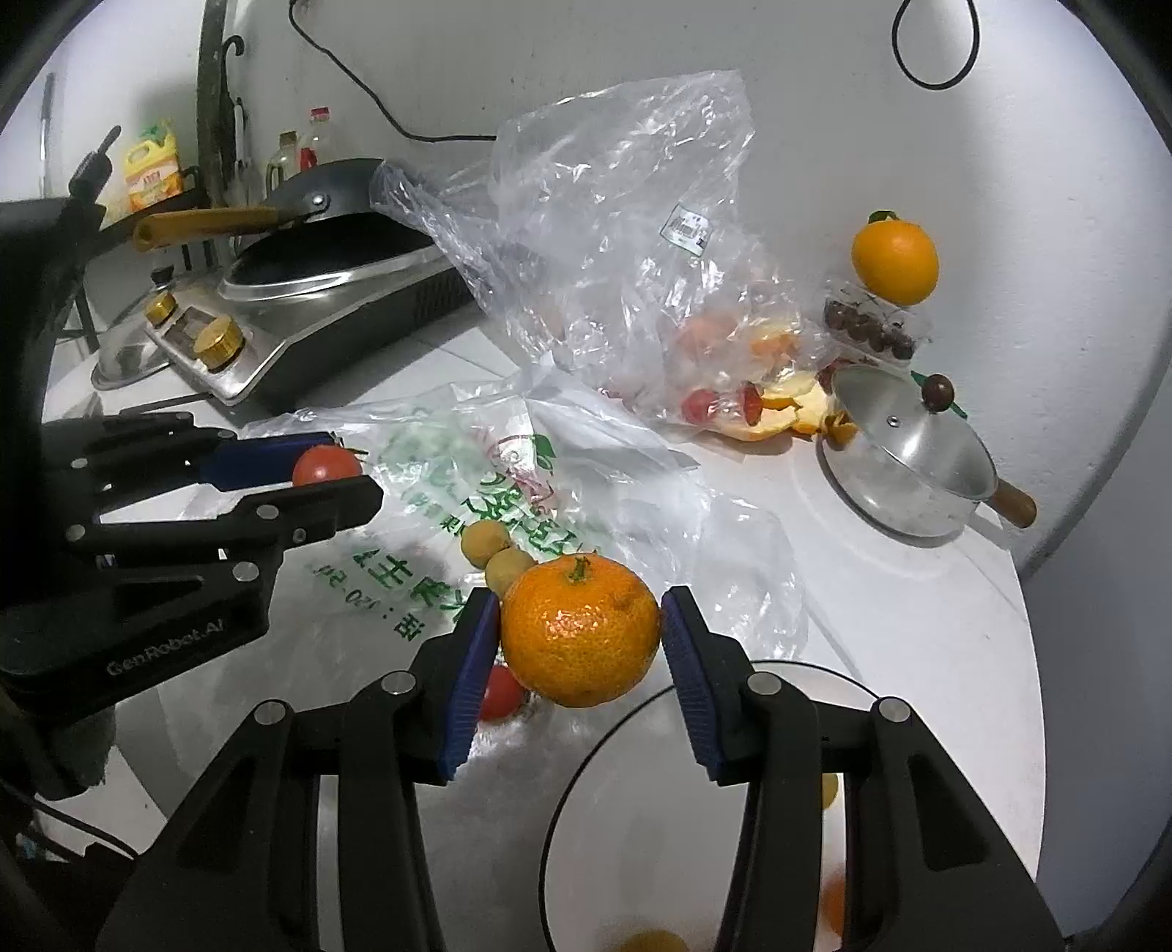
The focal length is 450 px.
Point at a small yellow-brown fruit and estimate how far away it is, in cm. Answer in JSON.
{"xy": [486, 537], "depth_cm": 22.6}
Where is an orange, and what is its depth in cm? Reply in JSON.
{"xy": [579, 619], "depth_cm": 10.1}
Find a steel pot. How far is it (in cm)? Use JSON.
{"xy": [937, 464], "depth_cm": 28.5}
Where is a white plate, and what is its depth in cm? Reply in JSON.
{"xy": [641, 841], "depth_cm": 13.4}
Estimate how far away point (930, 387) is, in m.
0.256
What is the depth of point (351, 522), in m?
0.136
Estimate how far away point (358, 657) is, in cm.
18.7
